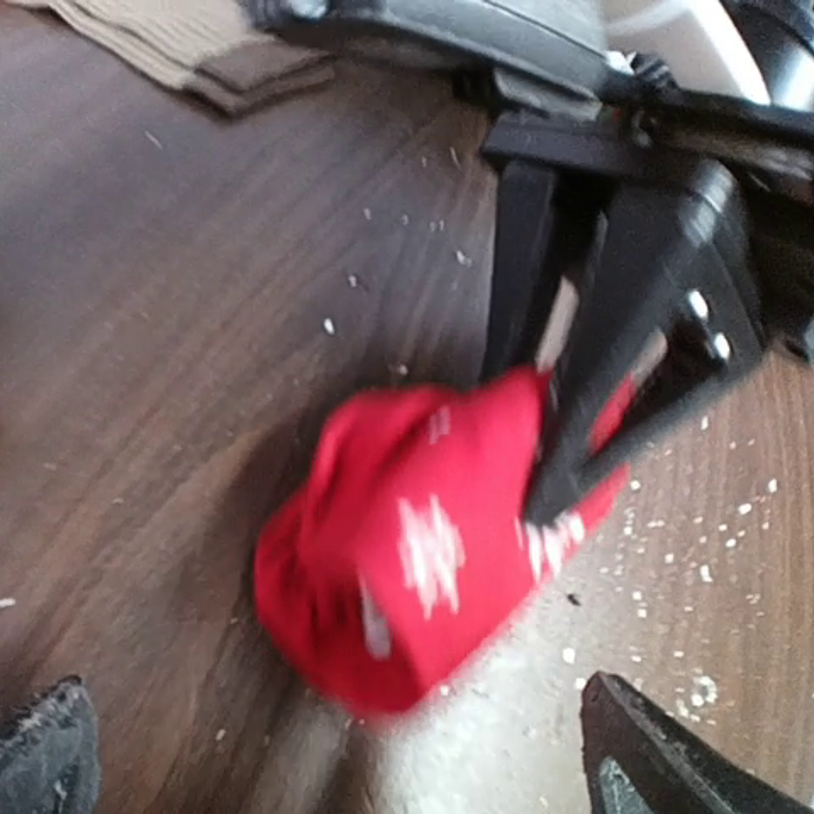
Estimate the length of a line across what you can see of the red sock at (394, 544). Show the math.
Physical span: about 8.1 cm
Edges: (285, 654), (545, 394)
Span in the image = sqrt((545 - 285)^2 + (654 - 394)^2) = 368 px
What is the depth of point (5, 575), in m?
0.115
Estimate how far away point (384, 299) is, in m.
0.182
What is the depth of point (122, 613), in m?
0.120
